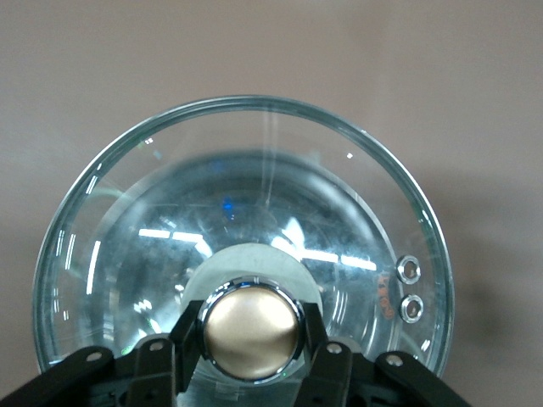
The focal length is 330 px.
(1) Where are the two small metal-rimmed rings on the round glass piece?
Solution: Near its right edge
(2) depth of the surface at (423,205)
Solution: 18.3 cm.
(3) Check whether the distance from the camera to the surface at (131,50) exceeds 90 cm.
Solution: No.
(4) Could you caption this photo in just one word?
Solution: Lid
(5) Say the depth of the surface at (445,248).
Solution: Roughly 18.3 cm.
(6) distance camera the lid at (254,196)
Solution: Somewhere near 18.7 cm.
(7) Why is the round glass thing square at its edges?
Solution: It isn't square; its edge is a smooth curve.
